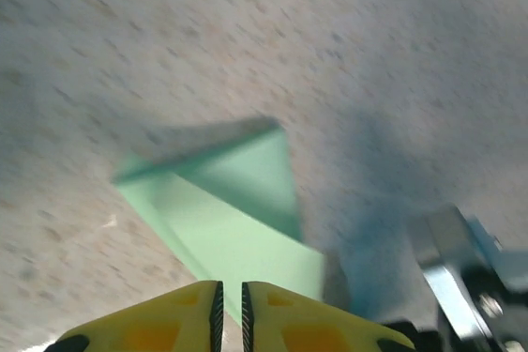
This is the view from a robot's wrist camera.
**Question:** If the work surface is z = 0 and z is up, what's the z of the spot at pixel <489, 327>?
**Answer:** Roughly 80 mm.

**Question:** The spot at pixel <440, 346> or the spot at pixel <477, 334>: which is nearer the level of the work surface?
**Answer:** The spot at pixel <440, 346>.

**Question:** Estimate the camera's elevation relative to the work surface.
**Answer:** Roughly 132 mm.

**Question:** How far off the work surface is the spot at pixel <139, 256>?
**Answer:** Roughly 0 mm.

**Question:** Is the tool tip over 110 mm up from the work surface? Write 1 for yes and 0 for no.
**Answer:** 0.

